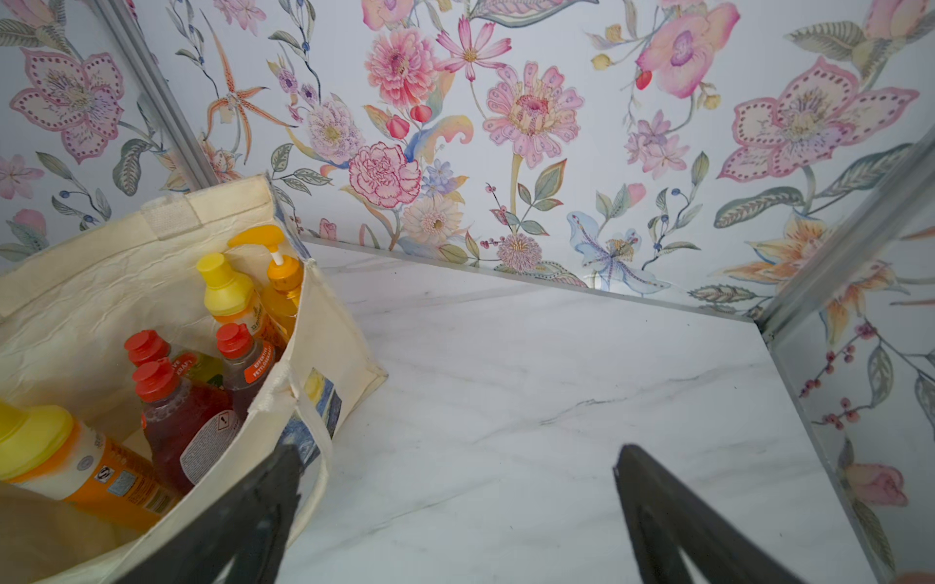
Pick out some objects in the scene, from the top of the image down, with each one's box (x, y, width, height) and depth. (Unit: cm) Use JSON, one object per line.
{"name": "beige fabric bag", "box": [0, 176, 387, 408], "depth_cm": 30.0}
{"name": "yellow pump bottle", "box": [228, 225, 76, 114], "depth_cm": 38.0}
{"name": "yellow pump bottle", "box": [196, 253, 92, 103], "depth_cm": 36.3}
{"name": "orange bottle yellow cap", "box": [196, 253, 59, 63], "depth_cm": 36.2}
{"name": "green bottle red cap", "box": [124, 329, 46, 38], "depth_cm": 32.5}
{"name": "dark red bottle", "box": [132, 358, 109, 136], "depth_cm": 31.7}

